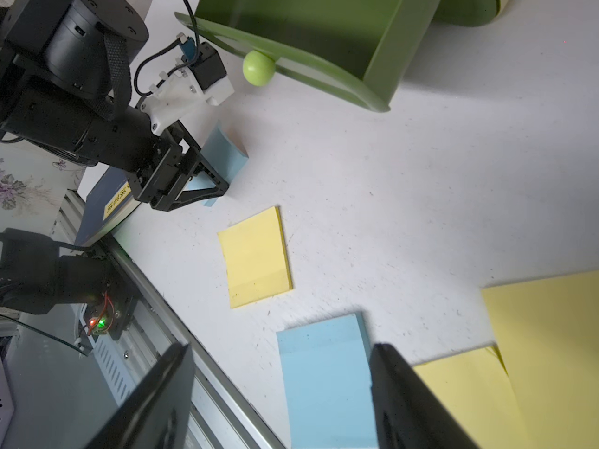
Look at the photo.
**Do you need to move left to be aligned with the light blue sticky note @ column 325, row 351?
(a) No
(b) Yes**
(a) No

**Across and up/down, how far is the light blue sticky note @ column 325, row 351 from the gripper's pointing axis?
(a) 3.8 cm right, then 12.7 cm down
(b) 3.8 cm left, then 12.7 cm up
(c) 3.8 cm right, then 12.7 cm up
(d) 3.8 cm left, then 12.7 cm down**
(a) 3.8 cm right, then 12.7 cm down

